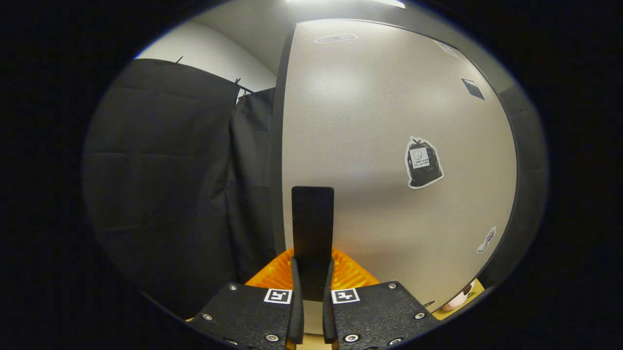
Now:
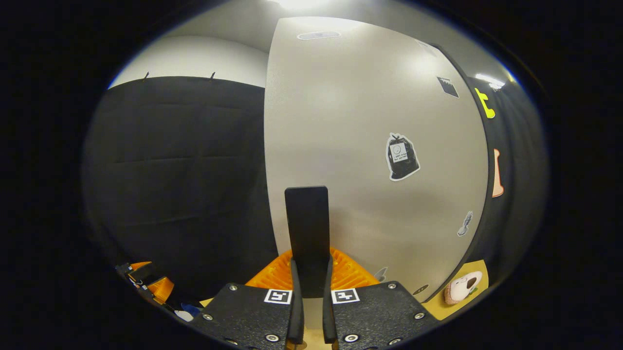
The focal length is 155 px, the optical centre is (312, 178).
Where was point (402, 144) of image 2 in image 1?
[423, 148]
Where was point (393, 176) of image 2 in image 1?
[412, 183]
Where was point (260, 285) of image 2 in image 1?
on the gripper
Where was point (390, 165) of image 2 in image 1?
[409, 171]
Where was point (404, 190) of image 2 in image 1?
[423, 199]
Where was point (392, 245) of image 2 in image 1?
[403, 258]
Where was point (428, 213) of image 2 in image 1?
[441, 221]
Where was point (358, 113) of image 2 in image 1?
[376, 109]
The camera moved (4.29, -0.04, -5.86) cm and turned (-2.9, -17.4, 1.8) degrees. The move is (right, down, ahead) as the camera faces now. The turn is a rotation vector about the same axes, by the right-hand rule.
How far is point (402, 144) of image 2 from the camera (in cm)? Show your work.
In image 1: (423, 148)
Lens distortion: too large to triangulate
Depth ≈ 14.1 cm
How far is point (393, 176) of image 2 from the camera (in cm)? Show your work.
In image 1: (412, 183)
Lens distortion: too large to triangulate
Depth ≈ 15.2 cm
